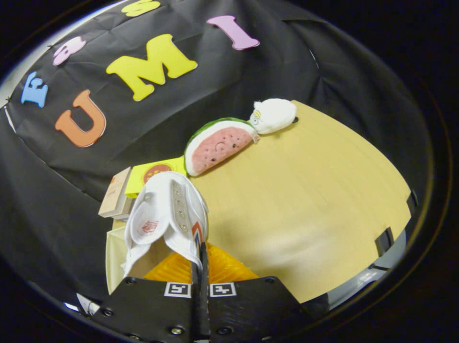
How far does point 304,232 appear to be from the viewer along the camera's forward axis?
0.309m

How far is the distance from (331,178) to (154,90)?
0.797 metres

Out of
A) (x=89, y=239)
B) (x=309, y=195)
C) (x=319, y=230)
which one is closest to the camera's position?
(x=319, y=230)

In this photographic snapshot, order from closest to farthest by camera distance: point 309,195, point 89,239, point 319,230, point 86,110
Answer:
point 319,230 → point 309,195 → point 86,110 → point 89,239

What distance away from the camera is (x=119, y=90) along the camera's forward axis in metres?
0.480

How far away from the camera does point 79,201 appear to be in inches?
23.60

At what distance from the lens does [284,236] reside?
323 mm

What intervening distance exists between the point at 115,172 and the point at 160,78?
2.186ft

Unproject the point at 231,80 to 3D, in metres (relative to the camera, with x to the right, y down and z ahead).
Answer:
(0.030, -0.517, 0.633)

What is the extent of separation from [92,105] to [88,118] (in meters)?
0.087

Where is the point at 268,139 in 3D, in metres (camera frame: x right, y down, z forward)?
(0.158, -0.147, 0.595)

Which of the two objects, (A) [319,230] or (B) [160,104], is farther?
(B) [160,104]

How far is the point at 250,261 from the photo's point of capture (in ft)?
1.010

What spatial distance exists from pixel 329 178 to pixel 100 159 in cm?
105.6

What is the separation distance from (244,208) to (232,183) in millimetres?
124

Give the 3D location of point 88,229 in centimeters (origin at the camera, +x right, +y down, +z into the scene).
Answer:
(-85.7, 42.3, 58.2)

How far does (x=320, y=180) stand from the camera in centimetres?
38.2

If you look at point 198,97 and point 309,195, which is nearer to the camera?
point 309,195

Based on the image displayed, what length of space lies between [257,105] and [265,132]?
13.7cm

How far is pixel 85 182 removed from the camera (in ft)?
2.185

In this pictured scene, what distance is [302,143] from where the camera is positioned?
1.656 feet

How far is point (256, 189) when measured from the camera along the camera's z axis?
1.511 ft
